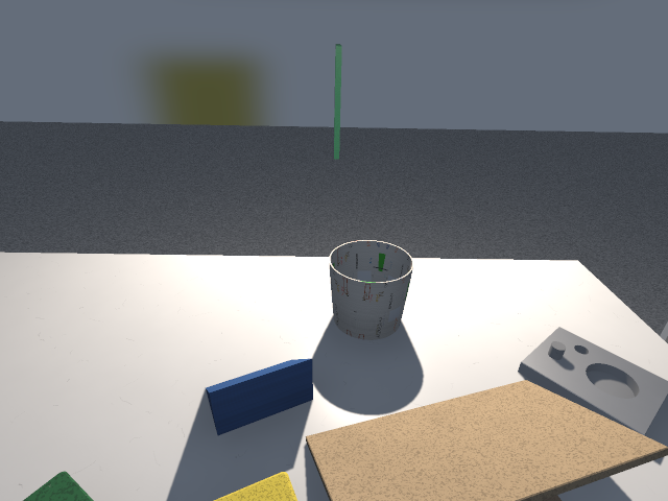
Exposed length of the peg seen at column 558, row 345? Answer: 0.010 m.
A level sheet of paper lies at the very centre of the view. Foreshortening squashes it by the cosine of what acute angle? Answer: 61°.
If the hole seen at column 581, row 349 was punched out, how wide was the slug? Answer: 0.011 m.
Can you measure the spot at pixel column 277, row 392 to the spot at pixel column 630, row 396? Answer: 0.266 m.
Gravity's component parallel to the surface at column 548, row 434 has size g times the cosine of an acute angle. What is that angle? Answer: 64°.
